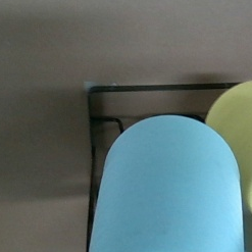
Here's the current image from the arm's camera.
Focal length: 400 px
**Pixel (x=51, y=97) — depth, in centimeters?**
35.2 centimetres

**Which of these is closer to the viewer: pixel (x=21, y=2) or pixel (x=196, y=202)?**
pixel (x=196, y=202)

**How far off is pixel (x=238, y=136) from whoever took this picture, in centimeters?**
24.8 centimetres

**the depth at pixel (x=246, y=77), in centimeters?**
35.6 centimetres

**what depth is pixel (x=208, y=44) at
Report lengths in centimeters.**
34.3 centimetres

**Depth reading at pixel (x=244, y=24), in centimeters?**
33.9 centimetres

